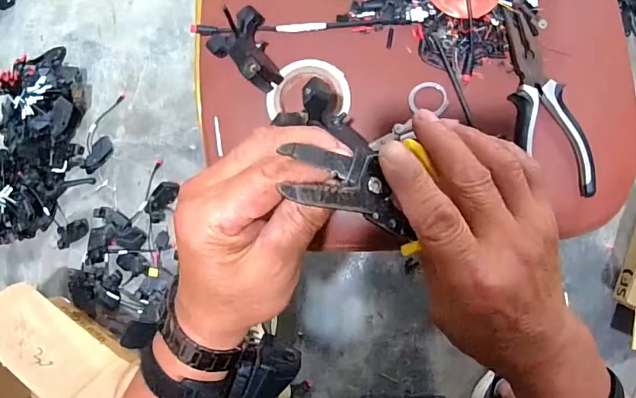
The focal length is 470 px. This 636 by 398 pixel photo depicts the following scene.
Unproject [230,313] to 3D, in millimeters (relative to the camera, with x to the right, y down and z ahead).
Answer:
(-46, 61, 241)

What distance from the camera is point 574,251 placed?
2.526ft

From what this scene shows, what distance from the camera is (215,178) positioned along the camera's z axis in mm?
234

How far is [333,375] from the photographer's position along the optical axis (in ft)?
2.65

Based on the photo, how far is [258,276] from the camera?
229mm

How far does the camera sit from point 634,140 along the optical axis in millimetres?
335

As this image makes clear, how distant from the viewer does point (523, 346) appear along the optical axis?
227 millimetres

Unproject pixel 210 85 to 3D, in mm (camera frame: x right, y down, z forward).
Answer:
(-91, -97, 383)

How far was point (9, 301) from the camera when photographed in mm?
660

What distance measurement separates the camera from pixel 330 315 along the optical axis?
81.0 cm

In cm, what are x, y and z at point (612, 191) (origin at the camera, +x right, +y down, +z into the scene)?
(24.2, -0.5, 32.9)

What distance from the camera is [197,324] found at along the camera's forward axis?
252 mm
